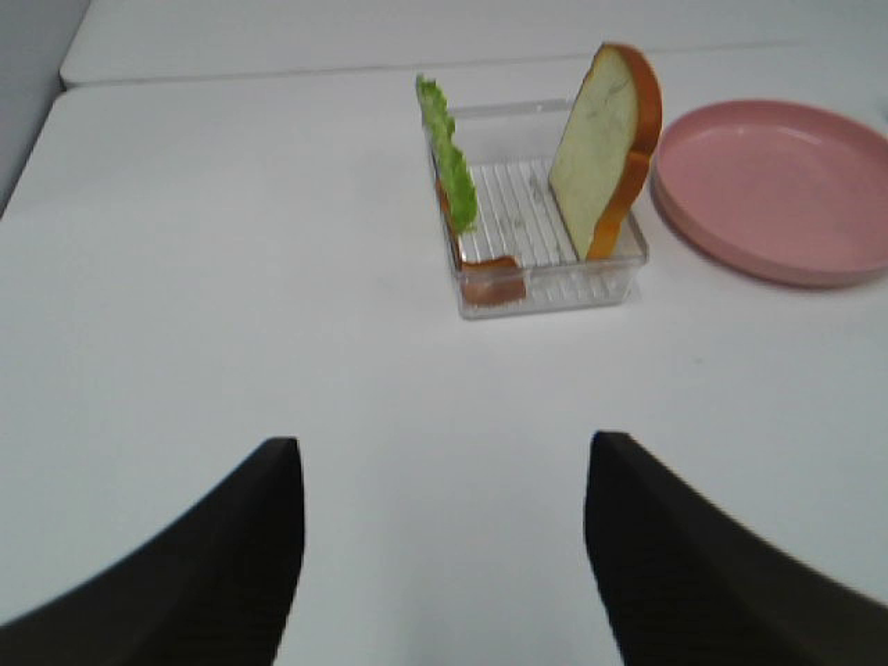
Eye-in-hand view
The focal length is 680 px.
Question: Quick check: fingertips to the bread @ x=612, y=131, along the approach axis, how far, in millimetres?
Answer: 369

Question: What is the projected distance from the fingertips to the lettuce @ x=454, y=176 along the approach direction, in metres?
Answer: 0.399

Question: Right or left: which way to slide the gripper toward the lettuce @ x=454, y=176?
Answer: right

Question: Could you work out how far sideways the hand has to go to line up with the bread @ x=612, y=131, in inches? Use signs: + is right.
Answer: +4.7

